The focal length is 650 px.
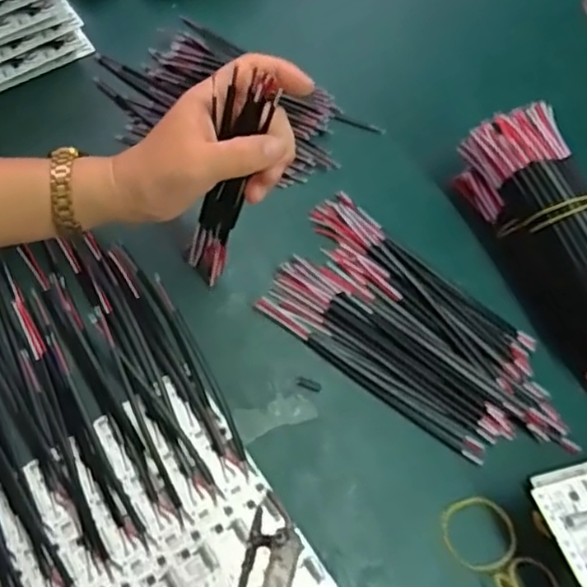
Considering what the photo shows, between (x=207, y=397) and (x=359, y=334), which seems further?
(x=359, y=334)

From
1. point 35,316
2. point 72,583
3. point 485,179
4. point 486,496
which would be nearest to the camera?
point 72,583

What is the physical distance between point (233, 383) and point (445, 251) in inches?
8.45

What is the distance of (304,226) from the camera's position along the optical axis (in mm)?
538

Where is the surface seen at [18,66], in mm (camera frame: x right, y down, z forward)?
(-234, -195, 503)

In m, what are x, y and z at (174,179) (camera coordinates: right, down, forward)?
(-0.070, -0.068, 0.377)

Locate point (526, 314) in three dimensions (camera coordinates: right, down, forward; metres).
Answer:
(0.170, 0.008, 0.576)

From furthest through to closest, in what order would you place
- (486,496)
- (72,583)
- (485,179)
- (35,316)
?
(485,179) → (486,496) → (35,316) → (72,583)

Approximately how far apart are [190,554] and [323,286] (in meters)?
0.21

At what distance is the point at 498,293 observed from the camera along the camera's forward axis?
22.69 inches

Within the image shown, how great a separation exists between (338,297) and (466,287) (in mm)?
111

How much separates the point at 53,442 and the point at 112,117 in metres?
0.33

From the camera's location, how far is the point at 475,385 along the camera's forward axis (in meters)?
0.52

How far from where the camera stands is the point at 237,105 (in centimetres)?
38.2

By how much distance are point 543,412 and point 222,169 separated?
295 millimetres

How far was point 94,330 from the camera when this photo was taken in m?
0.45

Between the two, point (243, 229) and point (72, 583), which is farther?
point (243, 229)

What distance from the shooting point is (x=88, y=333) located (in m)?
0.45

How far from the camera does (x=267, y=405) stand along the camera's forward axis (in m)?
0.48

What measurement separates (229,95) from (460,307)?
0.26 metres

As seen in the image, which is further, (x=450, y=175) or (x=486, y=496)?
(x=450, y=175)

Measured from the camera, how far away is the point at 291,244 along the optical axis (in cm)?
53.1

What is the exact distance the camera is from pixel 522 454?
515mm
